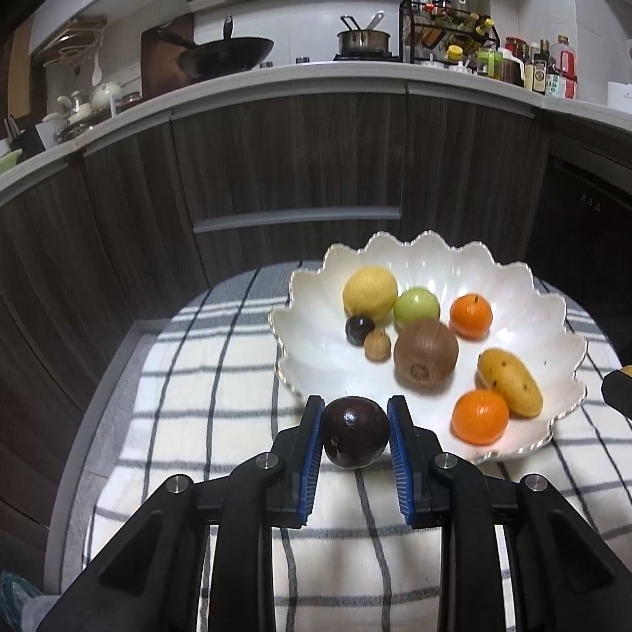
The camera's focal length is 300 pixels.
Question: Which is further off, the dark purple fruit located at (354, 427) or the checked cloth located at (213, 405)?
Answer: checked cloth

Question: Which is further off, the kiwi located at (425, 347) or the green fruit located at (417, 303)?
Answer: green fruit

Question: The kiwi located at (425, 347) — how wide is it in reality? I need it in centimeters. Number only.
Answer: 5.4

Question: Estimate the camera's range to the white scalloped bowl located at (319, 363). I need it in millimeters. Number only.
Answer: 269

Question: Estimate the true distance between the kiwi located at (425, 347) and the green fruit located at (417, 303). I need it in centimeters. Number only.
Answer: 6.2

